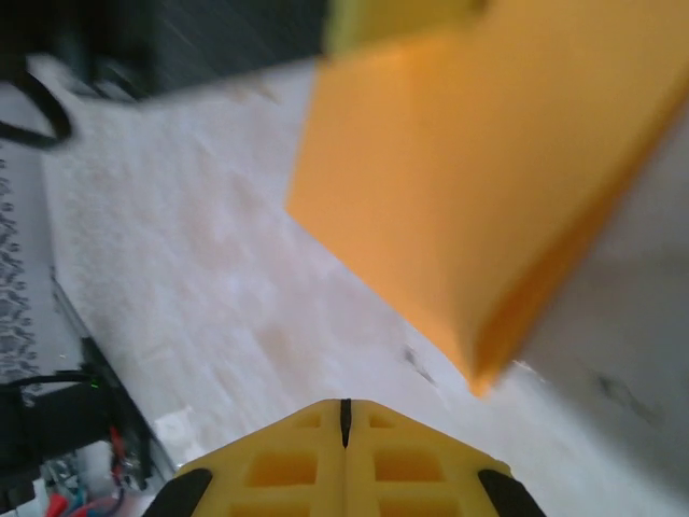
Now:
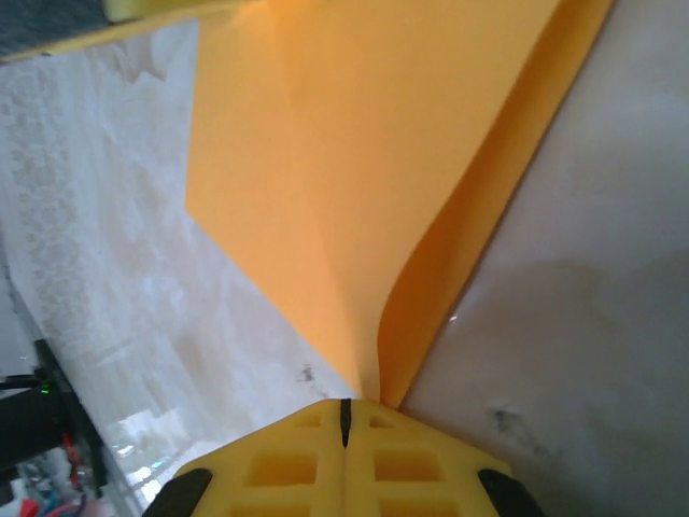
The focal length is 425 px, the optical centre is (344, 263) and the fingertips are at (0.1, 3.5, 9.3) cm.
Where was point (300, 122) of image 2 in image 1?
[423, 142]
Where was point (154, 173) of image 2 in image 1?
[253, 181]
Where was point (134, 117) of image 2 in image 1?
[237, 133]
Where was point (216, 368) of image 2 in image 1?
[304, 355]
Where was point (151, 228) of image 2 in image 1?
[243, 230]
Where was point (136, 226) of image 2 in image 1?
[224, 228]
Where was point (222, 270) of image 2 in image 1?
[323, 266]
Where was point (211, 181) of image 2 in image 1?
[319, 188]
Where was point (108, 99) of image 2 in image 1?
[208, 116]
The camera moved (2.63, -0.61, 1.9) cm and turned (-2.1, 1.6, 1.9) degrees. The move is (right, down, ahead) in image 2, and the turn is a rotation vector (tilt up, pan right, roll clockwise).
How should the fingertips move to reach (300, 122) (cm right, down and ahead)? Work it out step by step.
In image 1: (423, 142)
Lens distortion: small
With the camera's turn undone = (423, 142) rotated by (2.1, -1.6, -1.9) degrees = (407, 123)
Parallax in x = 407 − 300 = 107 px
Pixels from centre = 407 − 344 = 63 px
Depth = (focal length × move right − pixels from centre × move ahead) ÷ parallax = (425 × 2.63 − 63 × 1.9) ÷ 107 = (1117.75 − 119.7) ÷ 107 = 998.05 ÷ 107 = 9.3 cm
Right of the camera = (x − centre x) × depth ÷ focal length = (300 − 344) × 9.3 ÷ 425 = -1.0 cm
Down from the camera = (y − centre y) × depth ÷ focal length = (122 − 263) × 9.3 ÷ 425 = -3.1 cm
From the fingertips = (right, down, depth) − fingertips = (-1.0, -3.1, 9.3) − (0.1, 3.5, 9.3) = (-1.1, -6.6, 0.0) cm
Between the fingers? no
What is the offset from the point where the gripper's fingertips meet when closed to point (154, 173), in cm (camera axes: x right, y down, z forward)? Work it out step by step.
In image 1: (253, 181)
Lens distortion: small
With the camera's turn undone = (253, 181) rotated by (2.1, -1.6, -1.9) degrees = (237, 167)
Parallax in x = 237 − 154 = 83 px
Pixels from centre = 237 − 344 = -107 px
Depth = (focal length × move right − pixels from centre × move ahead) ÷ parallax = (425 × 2.63 − (-107) × 1.9) ÷ 83 = (1117.75 − (-203.3)) ÷ 83 = 1321.05 ÷ 83 = 15.9 cm
Right of the camera = (x − centre x) × depth ÷ focal length = (154 − 344) × 15.9 ÷ 425 = -7.1 cm
Down from the camera = (y − centre y) × depth ÷ focal length = (173 − 263) × 15.9 ÷ 425 = -3.4 cm
From the fingertips = (right, down, depth) − fingertips = (-7.1, -3.4, 15.9) − (0.1, 3.5, 9.3) = (-7.2, -6.9, 6.6) cm
Between the fingers? no
